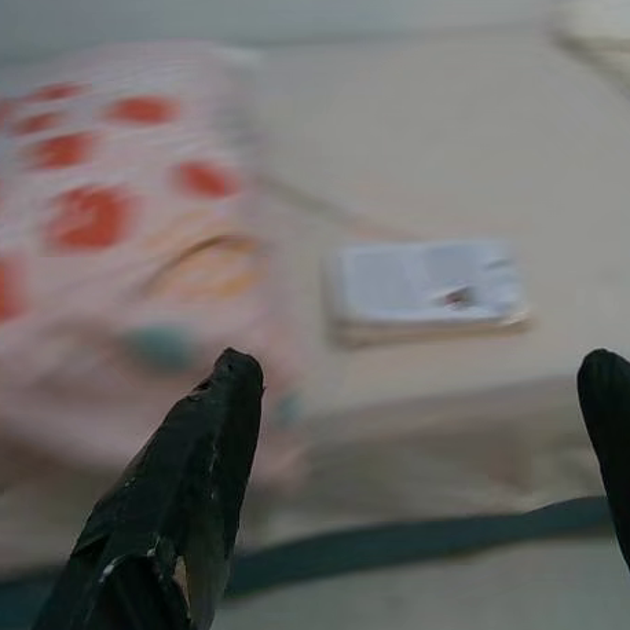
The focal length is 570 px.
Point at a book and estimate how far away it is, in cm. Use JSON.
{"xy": [394, 292], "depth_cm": 58.9}
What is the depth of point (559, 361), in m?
0.56
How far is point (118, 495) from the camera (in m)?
0.07
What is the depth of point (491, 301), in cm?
57.9
